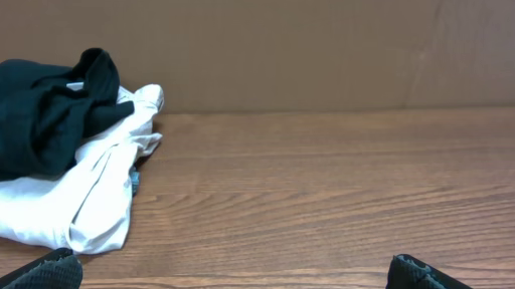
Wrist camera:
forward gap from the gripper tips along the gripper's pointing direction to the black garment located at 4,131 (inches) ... 8.2
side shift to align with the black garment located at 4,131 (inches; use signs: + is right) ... -8.5
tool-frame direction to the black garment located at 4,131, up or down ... down
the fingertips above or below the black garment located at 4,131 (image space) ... below
